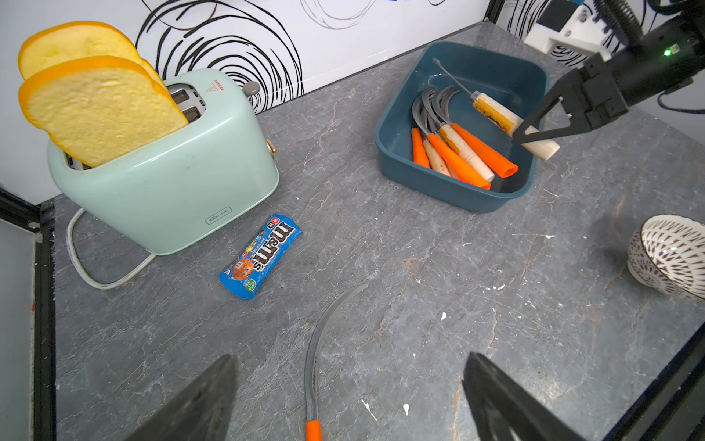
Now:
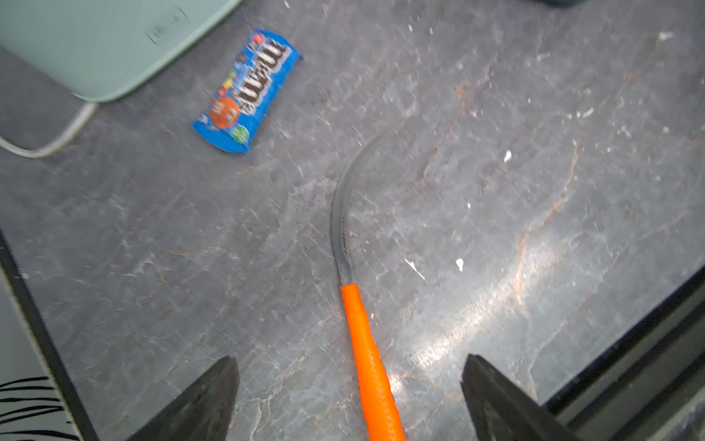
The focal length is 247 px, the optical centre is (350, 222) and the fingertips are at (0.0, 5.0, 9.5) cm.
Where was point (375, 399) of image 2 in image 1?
out of view
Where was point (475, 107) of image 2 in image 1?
[419, 276]
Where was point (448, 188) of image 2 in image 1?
[398, 339]
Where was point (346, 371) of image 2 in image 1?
out of view
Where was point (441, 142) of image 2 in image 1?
[394, 301]
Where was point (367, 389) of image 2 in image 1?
out of view
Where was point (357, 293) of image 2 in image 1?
[319, 429]
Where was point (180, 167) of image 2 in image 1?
[202, 304]
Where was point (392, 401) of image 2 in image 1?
out of view
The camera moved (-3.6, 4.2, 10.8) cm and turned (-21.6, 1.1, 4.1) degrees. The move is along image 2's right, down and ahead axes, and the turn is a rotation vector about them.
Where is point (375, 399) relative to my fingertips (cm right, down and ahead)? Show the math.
In image 1: out of view, so can't triangulate
Depth by eye: about 21.1 cm
Right of the camera: about 2.2 cm
Down from the camera: about 14.2 cm
Offset = (right, down, depth) - fingertips = (2.2, 14.2, 21.1) - (0.0, 5.0, 9.5) = (2.2, 9.2, 11.6) cm
Would the fingertips close on that exact spot? no
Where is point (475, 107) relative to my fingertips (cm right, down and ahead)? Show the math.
In image 1: (419, 276)
Lens distortion: small, but non-square pixels can throw off triangulation
Depth by eye: about 26.1 cm
Right of the camera: about 13.3 cm
Down from the camera: about -11.4 cm
Offset = (right, down, depth) - fingertips = (13.3, -11.4, 26.1) - (0.0, 5.0, 9.5) = (13.3, -16.4, 16.6) cm
Would the fingertips close on that exact spot? no
